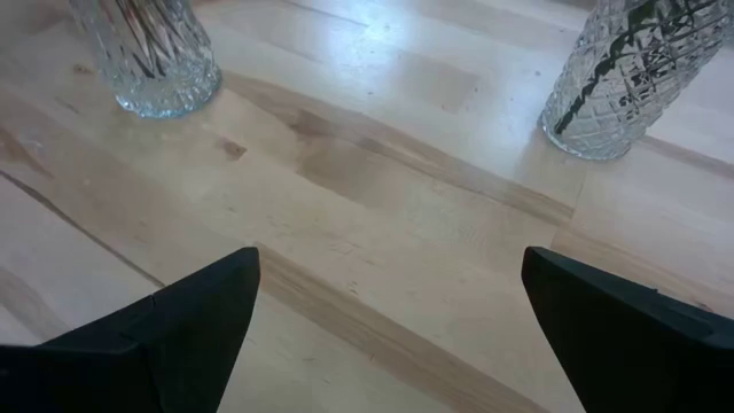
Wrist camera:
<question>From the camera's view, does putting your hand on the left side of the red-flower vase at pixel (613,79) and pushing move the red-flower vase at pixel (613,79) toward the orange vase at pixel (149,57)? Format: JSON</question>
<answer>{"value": "no"}</answer>
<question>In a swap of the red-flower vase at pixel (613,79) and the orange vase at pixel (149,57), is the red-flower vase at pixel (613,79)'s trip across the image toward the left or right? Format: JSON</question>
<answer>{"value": "left"}</answer>
